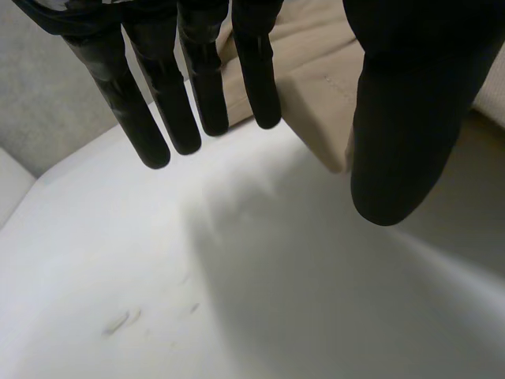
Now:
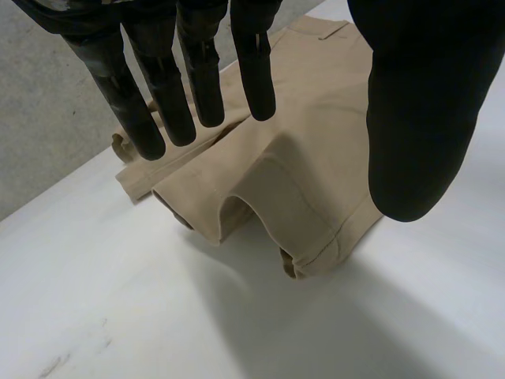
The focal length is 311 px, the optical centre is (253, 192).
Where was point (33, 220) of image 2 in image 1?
[100, 154]
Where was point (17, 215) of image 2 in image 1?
[86, 149]
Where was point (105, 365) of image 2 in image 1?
[192, 338]
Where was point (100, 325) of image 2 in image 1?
[181, 280]
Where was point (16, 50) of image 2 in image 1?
out of view
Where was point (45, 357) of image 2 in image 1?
[111, 307]
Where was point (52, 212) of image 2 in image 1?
[120, 147]
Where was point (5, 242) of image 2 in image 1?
[73, 173]
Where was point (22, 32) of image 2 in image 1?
out of view
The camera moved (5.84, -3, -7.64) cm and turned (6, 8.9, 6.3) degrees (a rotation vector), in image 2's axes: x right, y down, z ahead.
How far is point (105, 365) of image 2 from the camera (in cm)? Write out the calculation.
Match in image 1: (192, 338)
Lens distortion: small
Without the rotation = (192, 338) rotated by (-6, -8.9, -6.3) degrees = (155, 397)
Parallax in x = 155 − 105 = 50 px
Pixels from centre = 155 − 253 = -98 px
Depth = (focal length × move right − pixels from centre × move ahead) / parallax = (311 × 5.84 − (-98) × (-7.64)) / 50 = (1816.24 − 748.72) / 50 = 1067.52 / 50 = 21.4 cm
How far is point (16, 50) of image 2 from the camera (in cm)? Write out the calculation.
Match in image 1: out of view, so can't triangulate
Depth ≈ 59.7 cm
